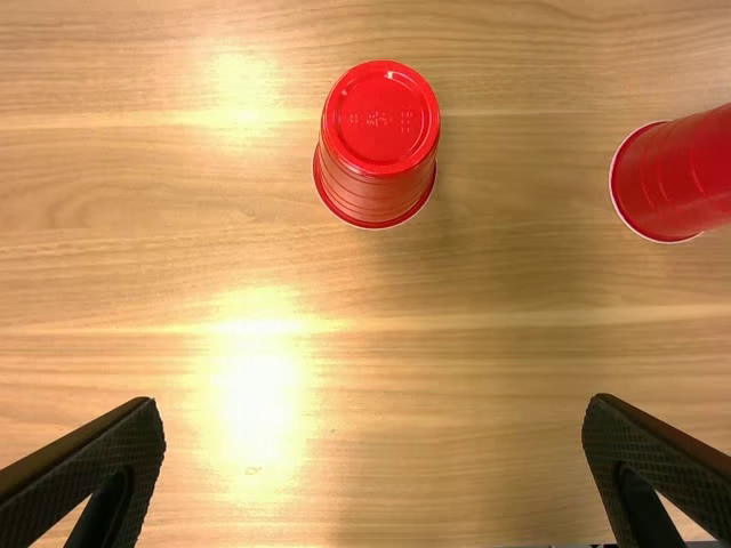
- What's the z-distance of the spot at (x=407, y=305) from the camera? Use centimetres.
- 34.6 centimetres
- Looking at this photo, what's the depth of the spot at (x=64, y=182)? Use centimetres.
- 33.7 centimetres
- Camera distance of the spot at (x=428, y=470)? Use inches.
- 13.7 inches
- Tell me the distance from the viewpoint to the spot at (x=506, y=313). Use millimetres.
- 348 millimetres
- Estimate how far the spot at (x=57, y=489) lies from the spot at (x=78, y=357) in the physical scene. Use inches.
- 13.2 inches
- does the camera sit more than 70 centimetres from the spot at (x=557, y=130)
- no
